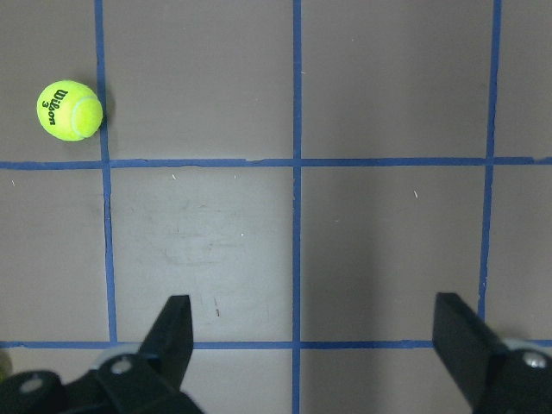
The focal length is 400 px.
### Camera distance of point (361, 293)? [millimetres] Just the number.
517

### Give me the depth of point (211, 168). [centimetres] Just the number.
50.1

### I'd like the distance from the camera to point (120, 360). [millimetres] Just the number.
99

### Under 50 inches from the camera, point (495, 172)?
Yes.

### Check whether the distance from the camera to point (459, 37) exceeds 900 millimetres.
No.

